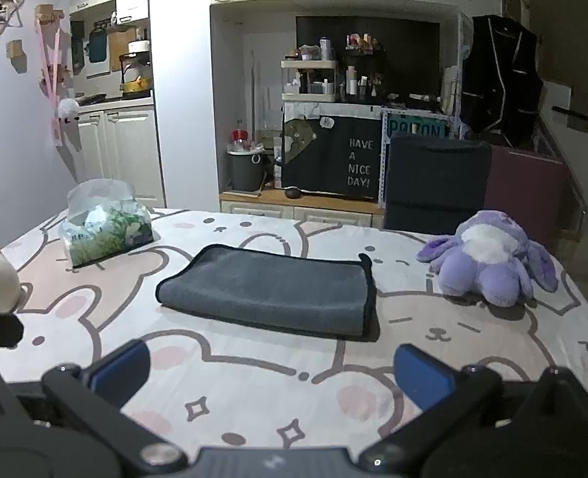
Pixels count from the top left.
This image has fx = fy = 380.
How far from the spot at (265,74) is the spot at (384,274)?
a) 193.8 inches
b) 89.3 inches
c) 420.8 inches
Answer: b)
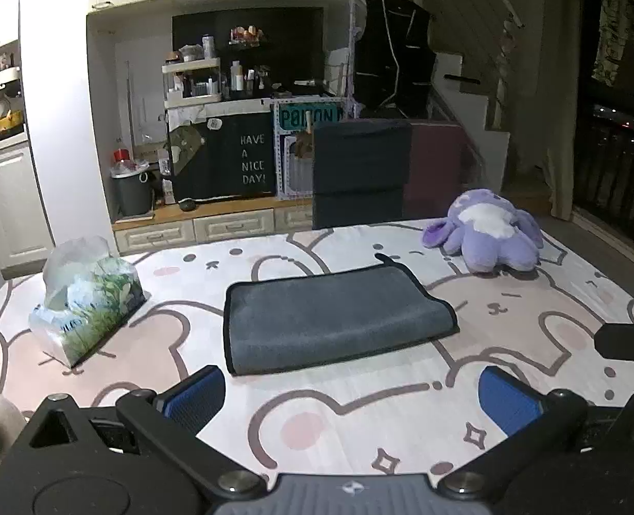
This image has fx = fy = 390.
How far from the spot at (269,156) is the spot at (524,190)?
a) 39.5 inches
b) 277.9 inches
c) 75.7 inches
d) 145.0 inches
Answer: c)
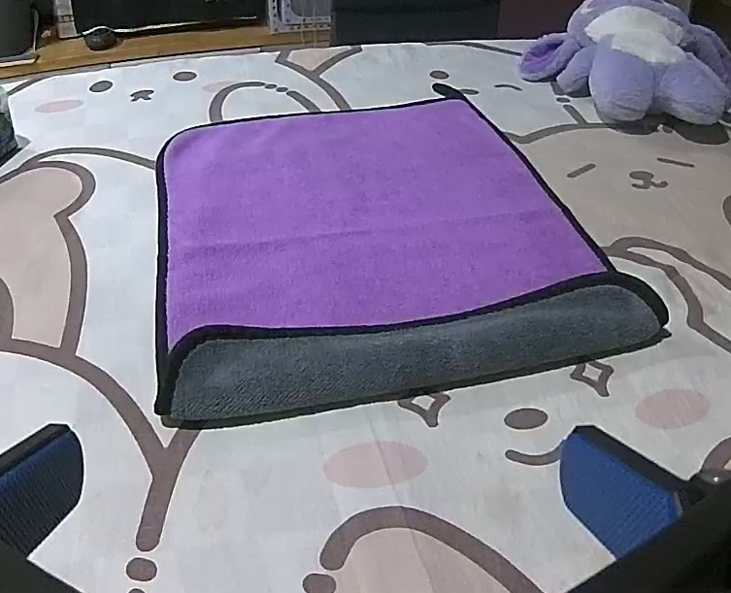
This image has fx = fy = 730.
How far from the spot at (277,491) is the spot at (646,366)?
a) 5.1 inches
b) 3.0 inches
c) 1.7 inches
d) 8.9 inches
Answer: d)
